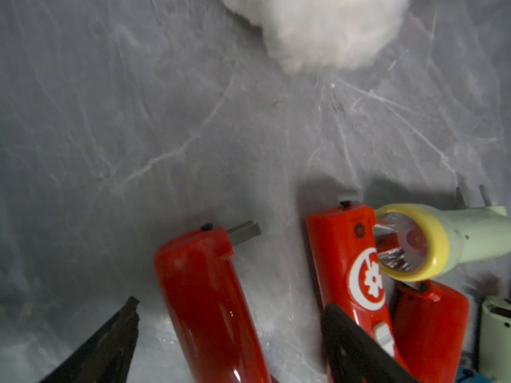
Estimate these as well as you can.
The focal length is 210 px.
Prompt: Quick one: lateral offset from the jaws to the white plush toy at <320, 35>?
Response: Around 3.6 cm right.

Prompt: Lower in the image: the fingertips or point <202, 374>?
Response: Point <202, 374> is lower in the image.

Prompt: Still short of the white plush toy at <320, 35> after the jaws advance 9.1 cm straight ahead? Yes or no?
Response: no

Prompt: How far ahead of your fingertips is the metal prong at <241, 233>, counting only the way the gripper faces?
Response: About 4.1 cm.

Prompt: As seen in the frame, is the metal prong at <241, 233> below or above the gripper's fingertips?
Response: The metal prong at <241, 233> appears above the gripper's fingertips in the frame.

